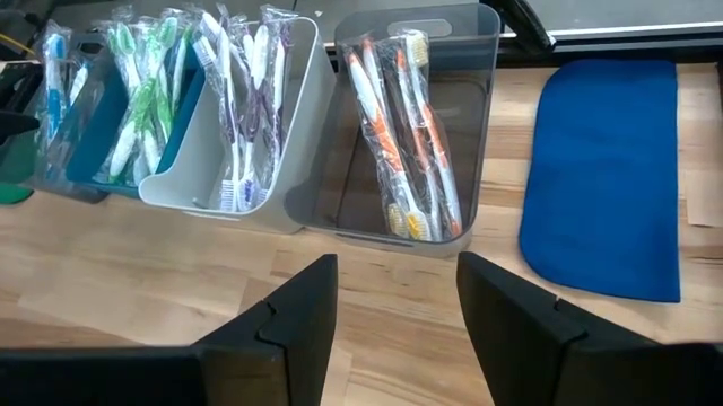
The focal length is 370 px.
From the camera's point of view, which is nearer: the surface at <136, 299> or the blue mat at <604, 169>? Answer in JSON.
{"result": "blue mat at <604, 169>"}

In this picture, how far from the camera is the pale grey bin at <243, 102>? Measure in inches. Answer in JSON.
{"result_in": 13.8}

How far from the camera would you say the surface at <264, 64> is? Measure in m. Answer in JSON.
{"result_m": 0.343}

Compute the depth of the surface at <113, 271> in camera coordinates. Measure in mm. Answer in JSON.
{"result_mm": 400}

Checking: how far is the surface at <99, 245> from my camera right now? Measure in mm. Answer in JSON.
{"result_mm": 419}

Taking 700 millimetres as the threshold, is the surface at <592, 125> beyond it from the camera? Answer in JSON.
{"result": false}

